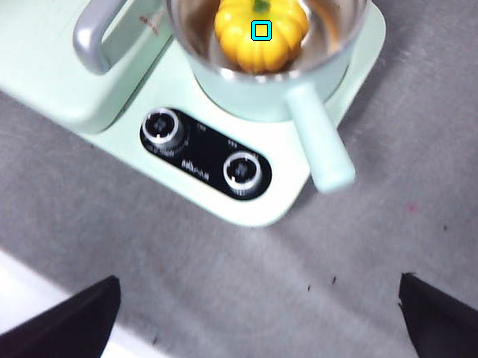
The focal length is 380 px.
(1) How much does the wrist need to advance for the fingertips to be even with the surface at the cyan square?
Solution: Roughly 241 mm.
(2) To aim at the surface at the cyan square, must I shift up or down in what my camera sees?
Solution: Up.
